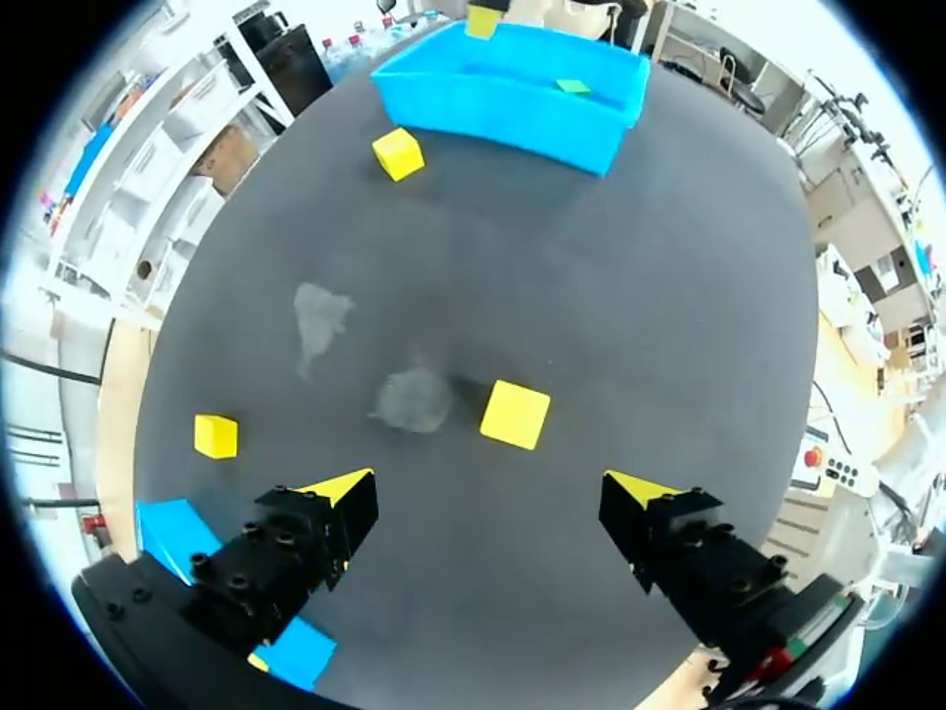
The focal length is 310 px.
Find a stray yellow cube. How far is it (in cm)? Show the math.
Position in the image: (513, 417)
Edge pixels: (488, 406), (543, 424)
Span in the image = √((543 - 488)² + (424 - 406)²) = 58 px
Real span ≈ 3.0 cm
Depth = focal length · real span / span in the image = 310 · 3.0 / 58 = 16.0 cm
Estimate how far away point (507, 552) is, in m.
0.18
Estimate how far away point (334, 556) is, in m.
0.07
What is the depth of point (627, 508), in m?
0.09
